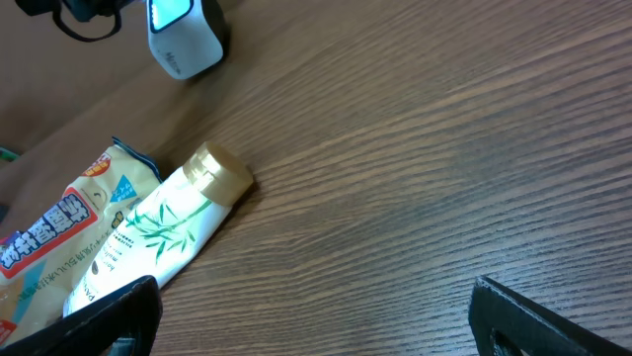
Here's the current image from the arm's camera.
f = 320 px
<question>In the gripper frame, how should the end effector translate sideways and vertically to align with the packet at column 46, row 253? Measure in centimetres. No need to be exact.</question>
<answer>You'd move 24 centimetres to the left and 11 centimetres down.</answer>
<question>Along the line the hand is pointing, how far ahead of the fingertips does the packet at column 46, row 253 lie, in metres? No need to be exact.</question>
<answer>0.16 metres along the approach axis.</answer>
